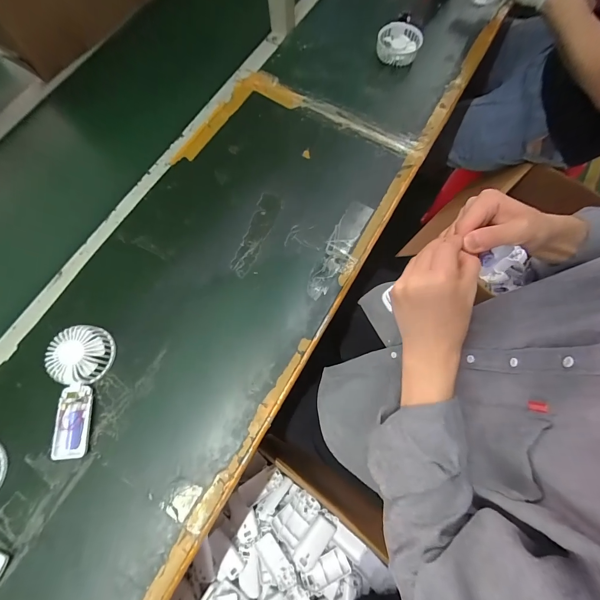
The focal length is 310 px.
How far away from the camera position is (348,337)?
62.3 centimetres

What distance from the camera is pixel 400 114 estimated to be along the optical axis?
68.4cm

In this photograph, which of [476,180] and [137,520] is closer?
[137,520]

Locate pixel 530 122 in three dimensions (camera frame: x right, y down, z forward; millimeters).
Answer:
(588, -452, 781)

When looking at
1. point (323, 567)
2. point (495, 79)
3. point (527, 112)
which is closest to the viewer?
point (323, 567)

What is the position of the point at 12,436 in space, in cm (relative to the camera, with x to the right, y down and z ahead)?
(-41.4, 19.6, 44.0)

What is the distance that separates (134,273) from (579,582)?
2.007ft

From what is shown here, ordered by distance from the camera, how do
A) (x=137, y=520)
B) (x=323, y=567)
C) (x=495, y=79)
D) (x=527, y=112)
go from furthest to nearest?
(x=495, y=79) > (x=527, y=112) > (x=323, y=567) > (x=137, y=520)

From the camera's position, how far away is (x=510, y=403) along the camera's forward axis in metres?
0.350

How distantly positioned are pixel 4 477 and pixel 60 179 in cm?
75.5

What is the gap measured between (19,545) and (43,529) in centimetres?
3.1

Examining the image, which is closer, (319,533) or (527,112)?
(319,533)

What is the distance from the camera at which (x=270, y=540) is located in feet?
1.991

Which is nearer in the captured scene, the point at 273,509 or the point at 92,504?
the point at 92,504

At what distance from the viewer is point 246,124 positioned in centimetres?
59.5

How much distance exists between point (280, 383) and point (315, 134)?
1.532 feet

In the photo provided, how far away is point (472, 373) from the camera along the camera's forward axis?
42.7 cm

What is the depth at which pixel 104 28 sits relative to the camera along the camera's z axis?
1.076m

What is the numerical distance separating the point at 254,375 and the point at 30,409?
0.335 meters

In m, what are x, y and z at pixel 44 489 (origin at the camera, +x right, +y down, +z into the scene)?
(-0.352, 0.261, 0.422)

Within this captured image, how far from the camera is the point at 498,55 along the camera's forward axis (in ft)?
2.843

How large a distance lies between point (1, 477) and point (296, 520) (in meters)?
0.494

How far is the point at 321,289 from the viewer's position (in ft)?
1.645
